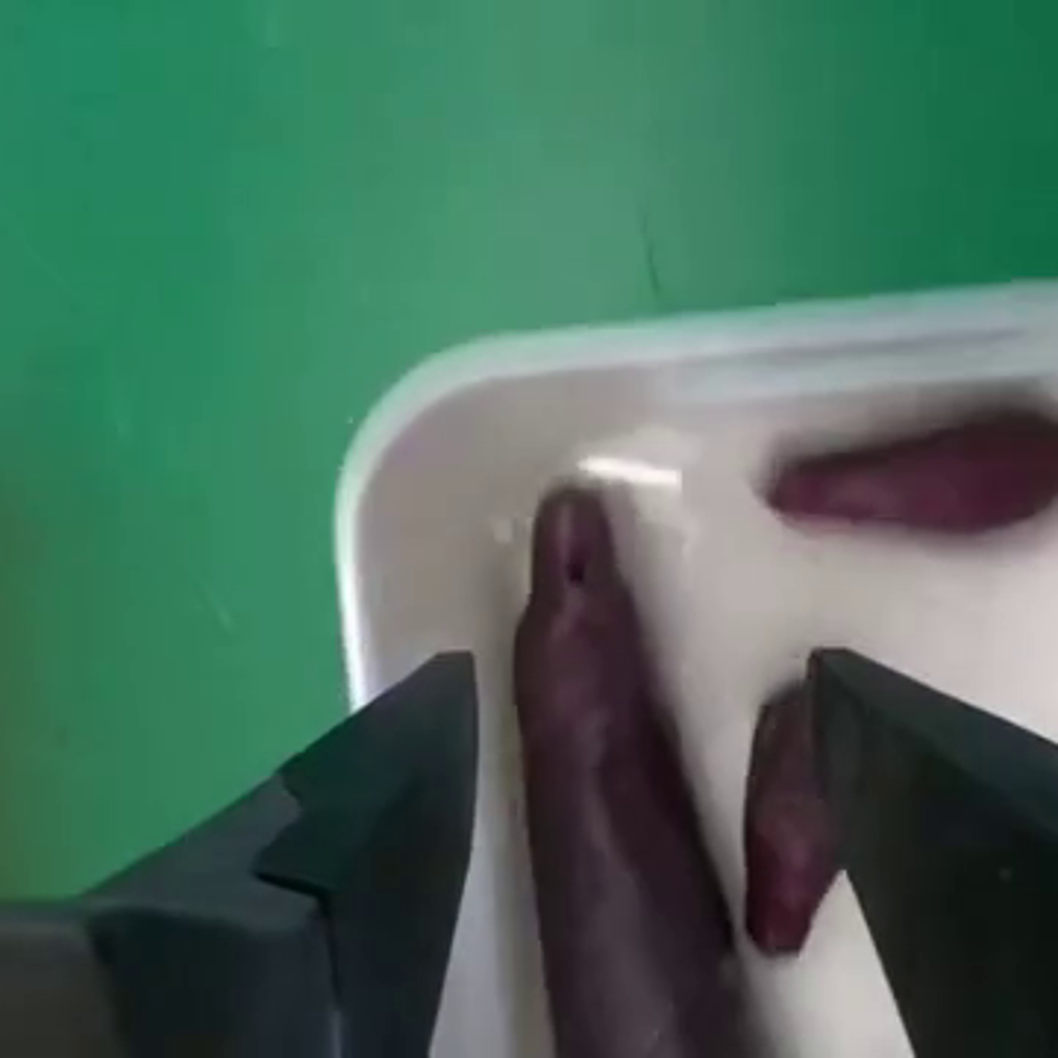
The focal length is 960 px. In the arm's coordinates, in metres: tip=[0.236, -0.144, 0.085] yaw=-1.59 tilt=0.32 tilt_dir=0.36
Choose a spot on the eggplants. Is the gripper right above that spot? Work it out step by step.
Eggplants: pixel (601, 768)
Where the gripper would land: (653, 610)
Error right in the image ≈ -0.008 m
Error up in the image ≈ -0.027 m
Image right, in the arm's axes = (cos(yaw), sin(yaw)) = (cos(-1.59), sin(-1.59)) = (-0.019, -1.000)
Image up, in the arm's axes = (-sin(yaw), cos(yaw)) = (1.000, -0.019)
Move = error right · image right + error up · image up = -0.008 · (-0.019, -1.000) + (-0.027) · (1.000, -0.019) = (-0.027, 0.009) m
Goal = tip + move = (0.236, -0.144) + (-0.027, 0.009) = (0.209, -0.135) m
Length of the move = √((-0.027)² + 0.009²) = 0.028 m
Lined up (within 0.02 m)? 0.028 ≥ 0.02, so no
